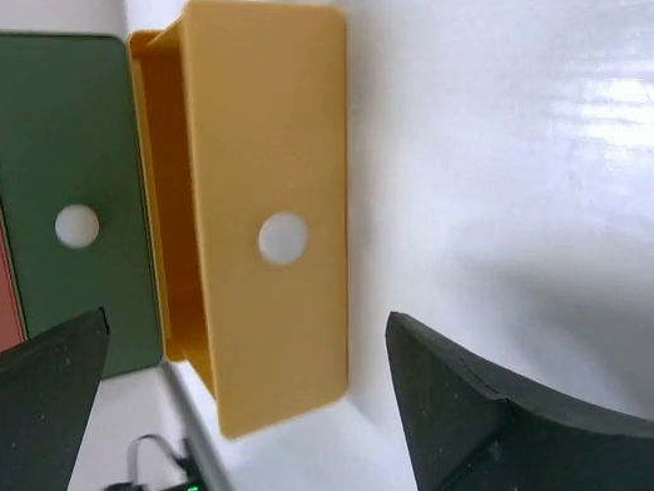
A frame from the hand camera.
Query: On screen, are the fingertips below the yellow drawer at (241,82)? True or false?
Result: true
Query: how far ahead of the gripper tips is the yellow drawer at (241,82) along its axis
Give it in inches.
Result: 3.6 inches
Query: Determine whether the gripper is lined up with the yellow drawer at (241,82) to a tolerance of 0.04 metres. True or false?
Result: true
